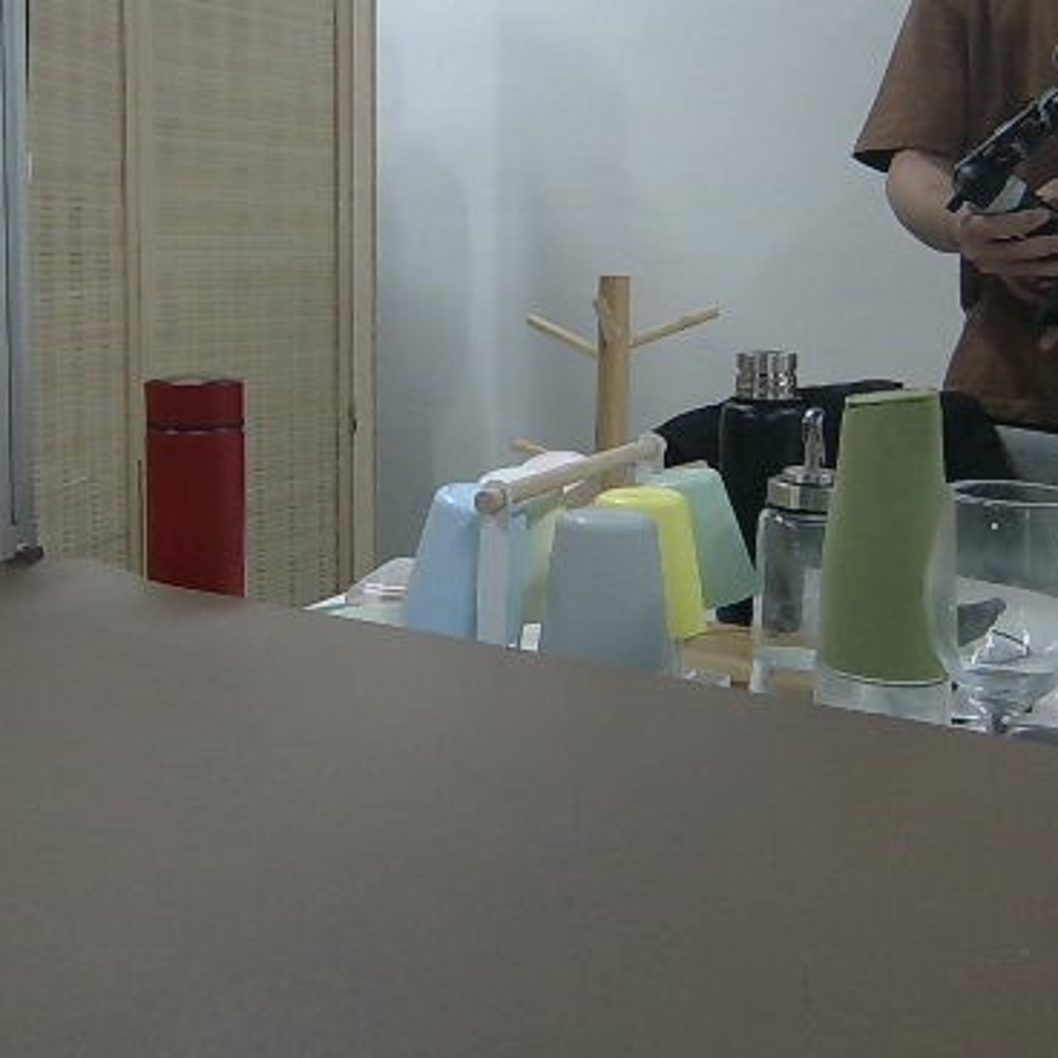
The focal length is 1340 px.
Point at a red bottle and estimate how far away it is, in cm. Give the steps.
Position in the image: (196, 412)
Endpoints: (148, 485), (242, 485)
Apparent span = 242 - 148 = 94 px
True span ≈ 5.8 cm
Distance from the camera = focal length · true span / apparent span = 1340 · 5.8 / 94 = 82.7 cm
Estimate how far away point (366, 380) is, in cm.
211.5
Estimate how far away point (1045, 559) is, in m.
0.617
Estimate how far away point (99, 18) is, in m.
1.605
